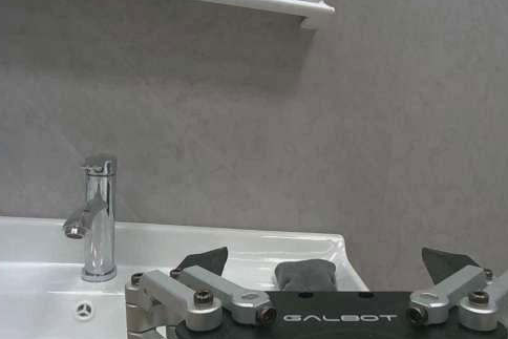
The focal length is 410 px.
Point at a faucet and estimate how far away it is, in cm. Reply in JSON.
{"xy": [90, 224], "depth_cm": 53.9}
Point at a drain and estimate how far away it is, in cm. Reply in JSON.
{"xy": [83, 310], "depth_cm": 58.7}
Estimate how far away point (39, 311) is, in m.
0.577
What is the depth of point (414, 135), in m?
0.782
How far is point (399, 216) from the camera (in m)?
0.799
